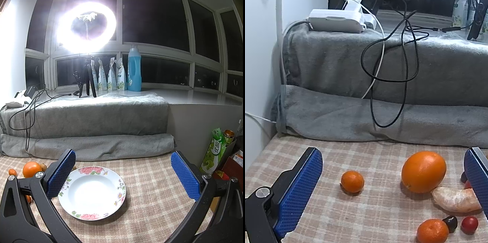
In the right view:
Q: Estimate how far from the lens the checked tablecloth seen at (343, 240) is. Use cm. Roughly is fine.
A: 25 centimeters
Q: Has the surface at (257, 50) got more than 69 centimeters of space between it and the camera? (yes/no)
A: No
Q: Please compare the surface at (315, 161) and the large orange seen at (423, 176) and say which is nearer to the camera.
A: The surface at (315, 161)
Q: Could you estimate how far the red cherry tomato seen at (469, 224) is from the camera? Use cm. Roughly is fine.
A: 24 centimeters
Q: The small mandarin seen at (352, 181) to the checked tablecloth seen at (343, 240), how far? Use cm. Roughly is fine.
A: 9 centimeters
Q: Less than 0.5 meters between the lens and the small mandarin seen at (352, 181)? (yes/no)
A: Yes
